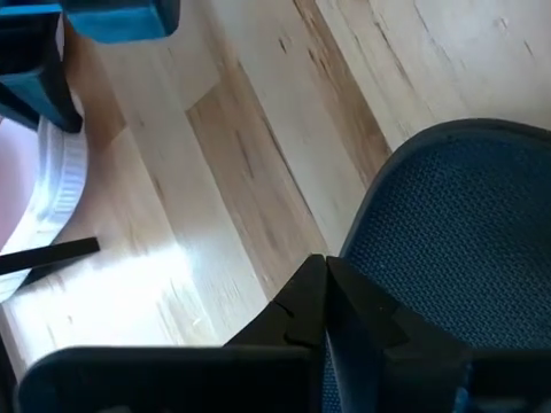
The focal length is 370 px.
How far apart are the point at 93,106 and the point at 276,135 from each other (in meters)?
0.141

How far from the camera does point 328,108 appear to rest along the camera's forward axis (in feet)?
0.516

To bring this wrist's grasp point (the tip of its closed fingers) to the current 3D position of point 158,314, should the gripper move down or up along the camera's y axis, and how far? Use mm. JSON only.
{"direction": "down", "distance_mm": 48}

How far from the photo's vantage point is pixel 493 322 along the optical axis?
116mm

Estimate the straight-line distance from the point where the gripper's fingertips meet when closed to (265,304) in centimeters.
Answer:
8.9

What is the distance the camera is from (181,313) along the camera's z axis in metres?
0.225

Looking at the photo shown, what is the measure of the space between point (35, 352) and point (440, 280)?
359mm

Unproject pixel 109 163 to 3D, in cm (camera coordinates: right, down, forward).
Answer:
(-10.6, -2.8, 24.4)

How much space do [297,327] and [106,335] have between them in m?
0.254

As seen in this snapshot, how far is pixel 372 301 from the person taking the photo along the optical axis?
7.4 cm

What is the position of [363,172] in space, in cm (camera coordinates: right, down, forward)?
(3.7, -1.4, 15.3)

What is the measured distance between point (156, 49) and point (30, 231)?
137 mm

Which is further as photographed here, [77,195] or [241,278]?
[77,195]

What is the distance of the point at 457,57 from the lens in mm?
128

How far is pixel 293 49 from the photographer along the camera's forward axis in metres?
0.163

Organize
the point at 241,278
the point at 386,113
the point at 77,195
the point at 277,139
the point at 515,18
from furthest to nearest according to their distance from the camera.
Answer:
the point at 77,195 → the point at 241,278 → the point at 277,139 → the point at 386,113 → the point at 515,18

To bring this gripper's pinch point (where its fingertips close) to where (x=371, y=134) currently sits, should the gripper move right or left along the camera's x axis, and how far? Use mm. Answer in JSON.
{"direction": "right", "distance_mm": 22}

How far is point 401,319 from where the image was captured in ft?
0.217

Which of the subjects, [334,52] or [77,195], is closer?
[334,52]

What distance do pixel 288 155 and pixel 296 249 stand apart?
4.4cm

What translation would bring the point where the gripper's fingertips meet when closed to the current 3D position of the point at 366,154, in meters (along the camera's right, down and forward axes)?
(0.021, -0.041, 0.042)

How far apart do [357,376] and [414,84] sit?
0.358 feet

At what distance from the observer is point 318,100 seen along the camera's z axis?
0.523 feet

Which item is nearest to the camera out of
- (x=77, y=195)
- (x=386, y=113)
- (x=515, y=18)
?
(x=515, y=18)

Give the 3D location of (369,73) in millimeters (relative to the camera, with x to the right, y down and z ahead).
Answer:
(37, -53, 146)

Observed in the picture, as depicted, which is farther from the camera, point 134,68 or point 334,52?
point 134,68

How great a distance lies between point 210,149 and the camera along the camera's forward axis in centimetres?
19.6
